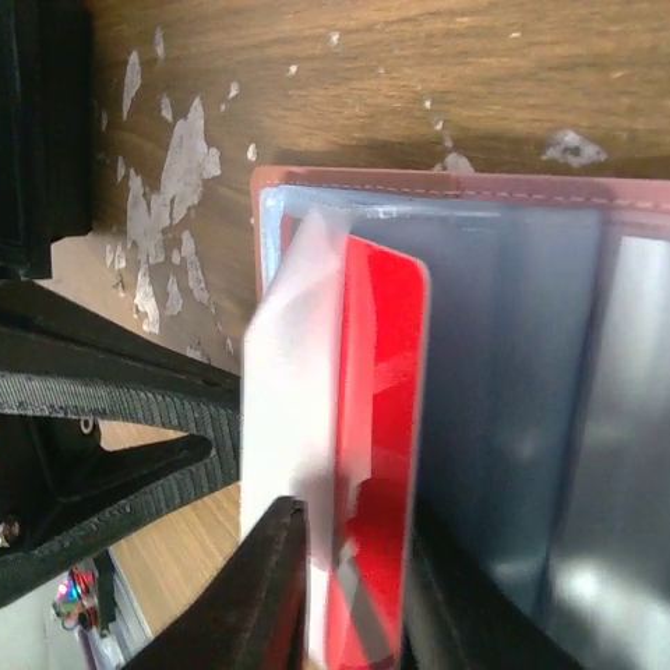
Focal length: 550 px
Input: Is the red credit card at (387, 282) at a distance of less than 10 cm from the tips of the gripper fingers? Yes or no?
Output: yes
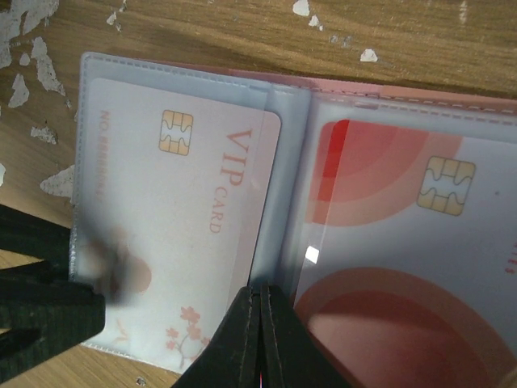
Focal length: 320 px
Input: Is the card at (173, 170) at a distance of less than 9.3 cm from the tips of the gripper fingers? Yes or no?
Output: yes
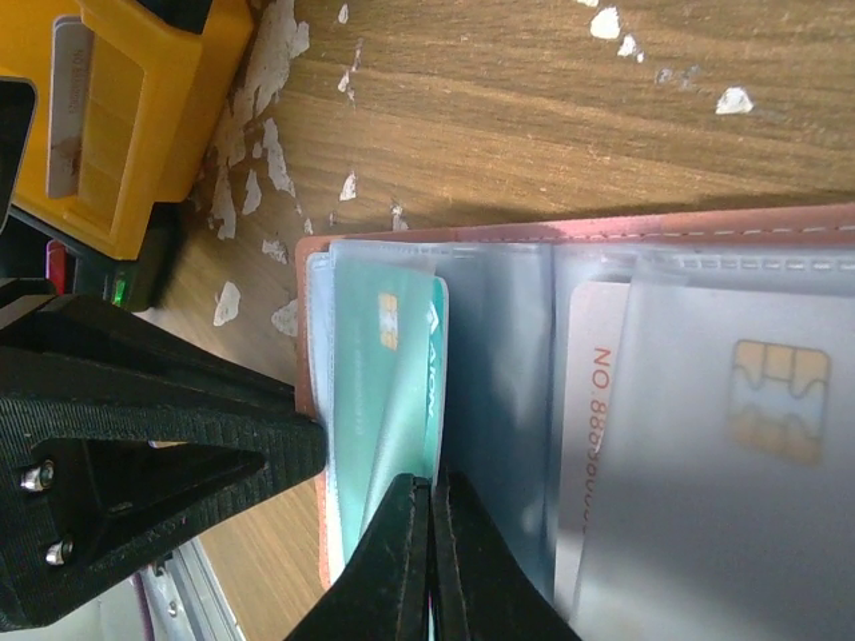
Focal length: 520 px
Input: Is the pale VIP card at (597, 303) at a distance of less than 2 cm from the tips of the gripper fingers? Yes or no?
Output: no
